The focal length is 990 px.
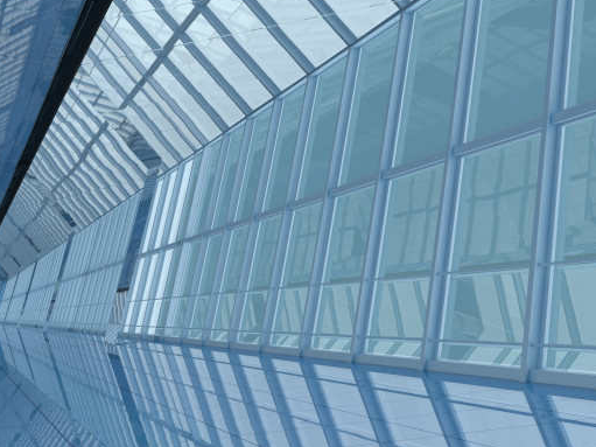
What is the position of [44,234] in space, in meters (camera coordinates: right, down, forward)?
(-11.09, 0.46, 44.16)

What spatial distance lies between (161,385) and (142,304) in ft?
44.3

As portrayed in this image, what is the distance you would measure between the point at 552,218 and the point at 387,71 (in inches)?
1143

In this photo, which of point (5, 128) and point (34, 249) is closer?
point (5, 128)

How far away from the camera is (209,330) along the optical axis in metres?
20.6

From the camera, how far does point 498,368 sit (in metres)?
9.67

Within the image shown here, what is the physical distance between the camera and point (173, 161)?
25.2 meters

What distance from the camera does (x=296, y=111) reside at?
120 ft

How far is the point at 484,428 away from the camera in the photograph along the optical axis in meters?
6.53

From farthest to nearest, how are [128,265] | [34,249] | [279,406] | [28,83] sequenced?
1. [34,249]
2. [128,265]
3. [28,83]
4. [279,406]

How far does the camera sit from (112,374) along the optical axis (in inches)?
544

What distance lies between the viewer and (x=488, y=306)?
36.5 meters

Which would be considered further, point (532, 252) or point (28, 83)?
point (28, 83)

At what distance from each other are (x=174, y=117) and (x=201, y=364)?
533 centimetres

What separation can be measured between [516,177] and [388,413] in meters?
32.7

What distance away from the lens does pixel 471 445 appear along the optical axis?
19.5 feet

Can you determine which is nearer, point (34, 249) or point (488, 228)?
point (488, 228)

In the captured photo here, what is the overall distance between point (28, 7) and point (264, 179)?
1009 centimetres

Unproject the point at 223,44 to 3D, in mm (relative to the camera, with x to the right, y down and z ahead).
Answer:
(-947, -2254, 12601)

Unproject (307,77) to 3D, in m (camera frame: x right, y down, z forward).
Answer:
(0.18, -2.53, 17.44)

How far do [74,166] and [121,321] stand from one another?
14.9ft

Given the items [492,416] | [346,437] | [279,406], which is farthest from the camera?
[279,406]

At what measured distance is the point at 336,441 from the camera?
6391mm
